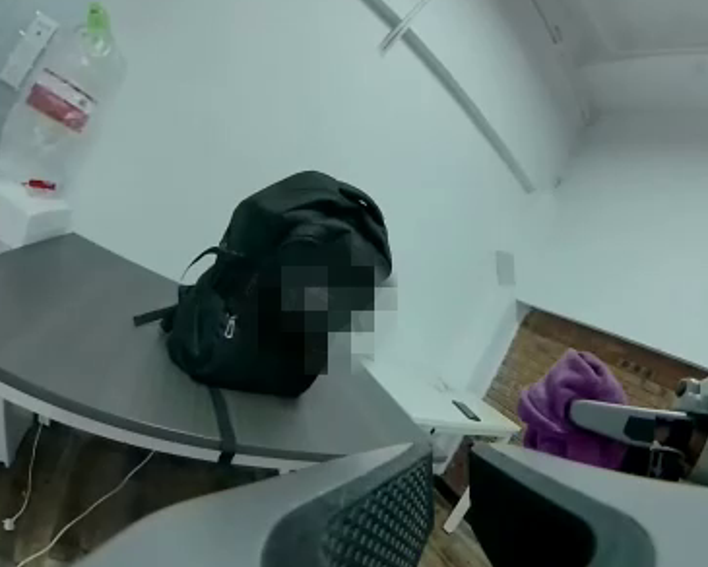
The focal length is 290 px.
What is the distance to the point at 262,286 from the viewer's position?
582mm

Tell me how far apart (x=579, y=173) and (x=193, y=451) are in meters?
2.325

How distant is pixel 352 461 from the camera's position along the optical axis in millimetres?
90

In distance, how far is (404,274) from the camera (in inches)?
57.53

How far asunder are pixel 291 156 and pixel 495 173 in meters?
1.126

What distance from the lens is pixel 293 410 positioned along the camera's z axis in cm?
66.4

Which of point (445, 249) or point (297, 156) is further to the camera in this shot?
point (445, 249)

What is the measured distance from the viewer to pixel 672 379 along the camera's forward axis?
0.790 m

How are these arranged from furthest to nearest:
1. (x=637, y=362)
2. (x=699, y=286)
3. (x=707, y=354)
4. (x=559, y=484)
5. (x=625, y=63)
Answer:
1. (x=625, y=63)
2. (x=637, y=362)
3. (x=699, y=286)
4. (x=707, y=354)
5. (x=559, y=484)

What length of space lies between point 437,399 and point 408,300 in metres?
0.530

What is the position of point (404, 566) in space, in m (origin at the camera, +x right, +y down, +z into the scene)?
(0.010, 0.099, 0.078)

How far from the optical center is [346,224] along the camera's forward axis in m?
0.608

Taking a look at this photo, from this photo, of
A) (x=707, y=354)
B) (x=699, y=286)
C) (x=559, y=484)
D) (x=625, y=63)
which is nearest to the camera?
(x=559, y=484)

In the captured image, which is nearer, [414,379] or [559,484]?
[559,484]

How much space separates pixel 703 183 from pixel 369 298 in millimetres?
1854

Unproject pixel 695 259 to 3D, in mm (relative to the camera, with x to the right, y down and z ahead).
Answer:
(1567, -155, 782)

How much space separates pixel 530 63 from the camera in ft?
4.478

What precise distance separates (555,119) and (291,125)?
1696 mm

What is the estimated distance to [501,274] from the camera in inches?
66.55

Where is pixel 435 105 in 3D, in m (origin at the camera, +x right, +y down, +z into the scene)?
(0.351, -0.883, 1.301)

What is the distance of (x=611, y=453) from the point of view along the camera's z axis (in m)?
0.168

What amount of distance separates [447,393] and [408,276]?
615mm
